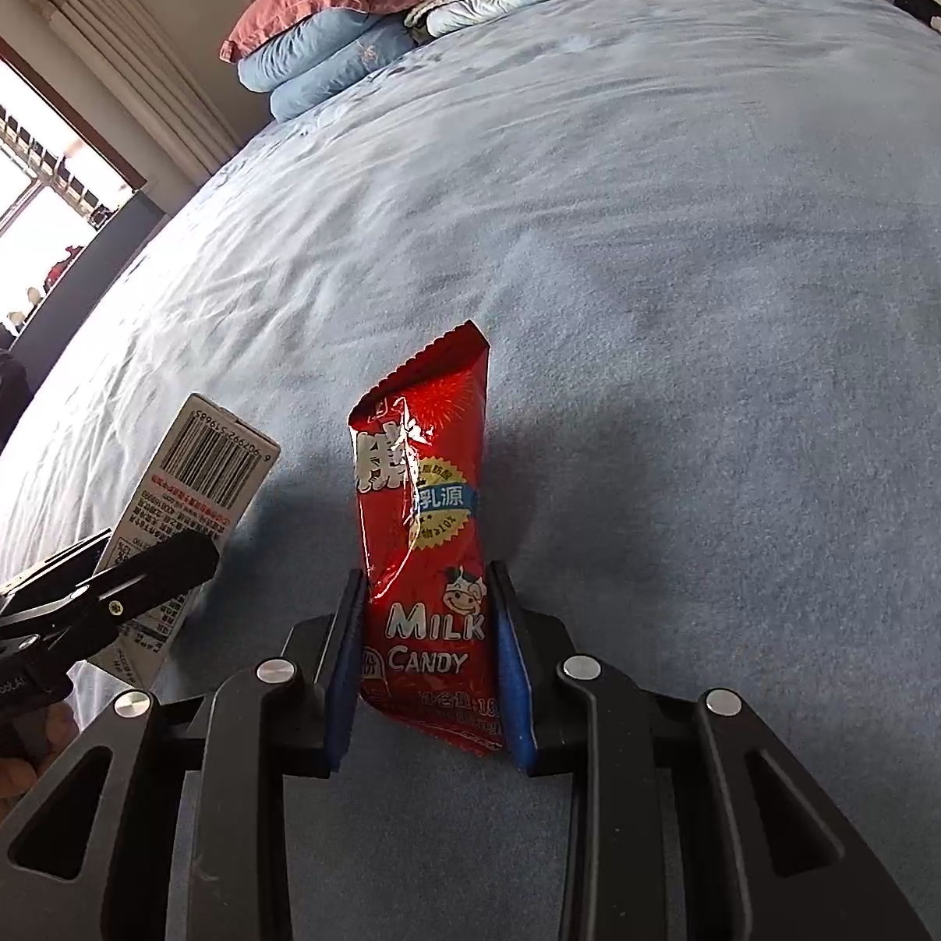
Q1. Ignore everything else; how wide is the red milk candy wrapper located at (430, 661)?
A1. 2.8cm

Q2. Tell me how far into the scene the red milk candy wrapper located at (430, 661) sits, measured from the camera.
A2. 9.5cm

